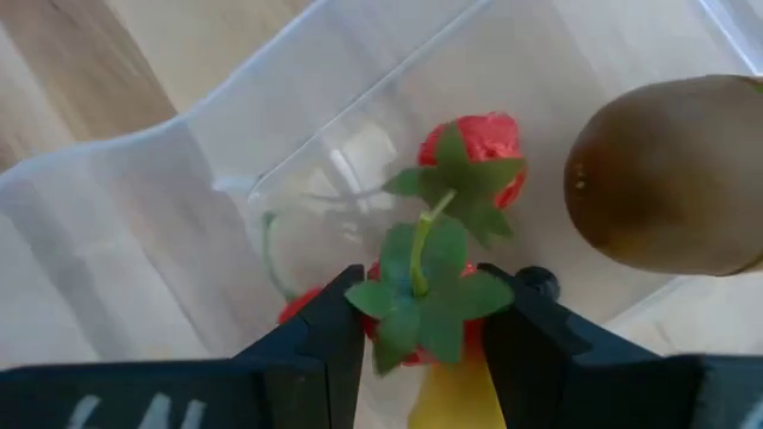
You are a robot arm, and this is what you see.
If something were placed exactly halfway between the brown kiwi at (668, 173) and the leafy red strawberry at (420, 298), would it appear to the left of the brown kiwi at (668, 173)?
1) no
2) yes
2

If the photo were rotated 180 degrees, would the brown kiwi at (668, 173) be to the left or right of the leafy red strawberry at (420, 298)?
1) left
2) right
1

